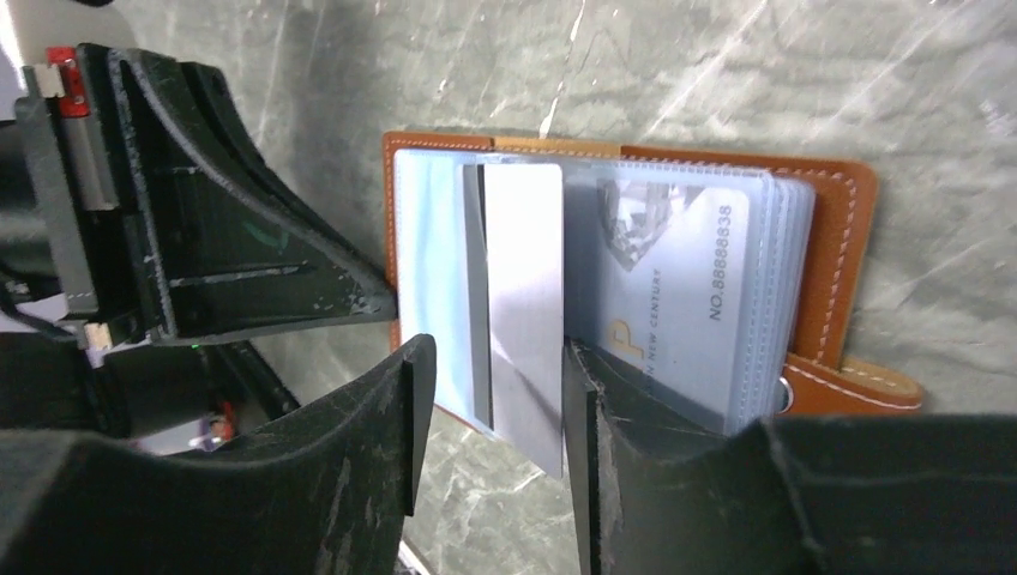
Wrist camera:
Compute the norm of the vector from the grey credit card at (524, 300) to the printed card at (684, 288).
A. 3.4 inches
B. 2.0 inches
B

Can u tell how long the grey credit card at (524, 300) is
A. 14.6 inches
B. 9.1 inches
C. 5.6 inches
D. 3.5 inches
D

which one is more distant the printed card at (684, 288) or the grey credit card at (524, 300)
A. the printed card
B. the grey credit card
B

